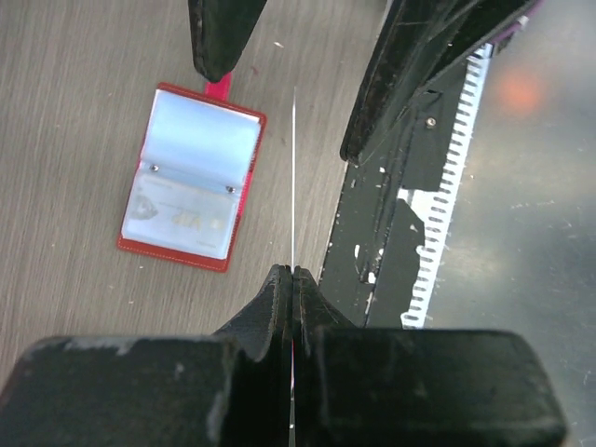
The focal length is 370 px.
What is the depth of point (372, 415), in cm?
2.9
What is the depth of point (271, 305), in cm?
9.4
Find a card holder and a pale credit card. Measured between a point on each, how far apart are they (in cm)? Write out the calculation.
Card holder: at (193, 177), depth ≈ 34.1 cm
Pale credit card: at (170, 214), depth ≈ 33.8 cm
Difference across the image ≈ 4.0 cm
Depth difference = 34.1 - 33.8 = 0.3 cm
Total distance = sqrt(difference across the image^2 + depth difference^2) = sqrt(4.0^2 + 0.3^2) = 4.0 cm
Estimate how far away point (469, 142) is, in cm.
40.0
